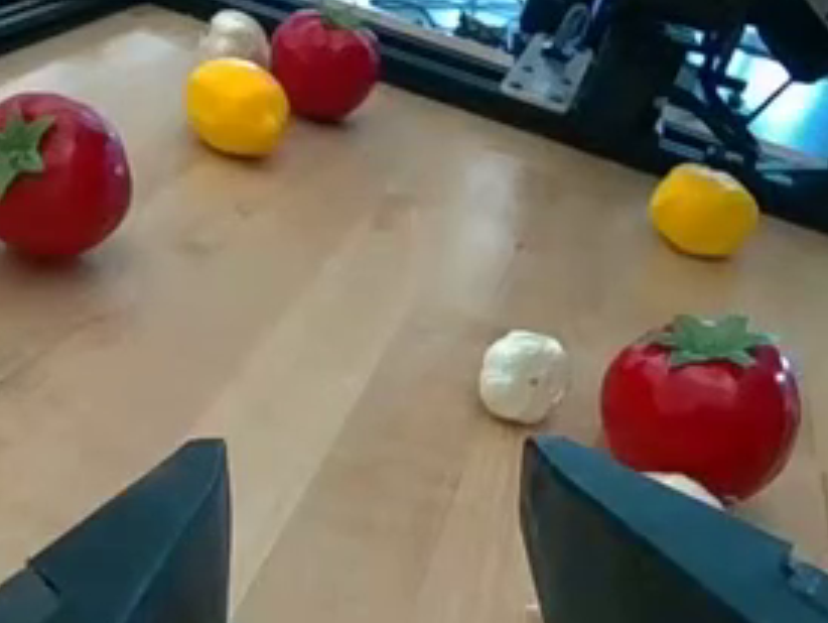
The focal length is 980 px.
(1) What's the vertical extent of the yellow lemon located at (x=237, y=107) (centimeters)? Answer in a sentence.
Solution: Its top is 4.4 cm up.
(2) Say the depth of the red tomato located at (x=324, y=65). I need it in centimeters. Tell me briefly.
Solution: Somewhere near 59.6 cm.
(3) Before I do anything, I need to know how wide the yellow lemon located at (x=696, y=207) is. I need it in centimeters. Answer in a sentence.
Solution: My estimate is 6.0 cm.
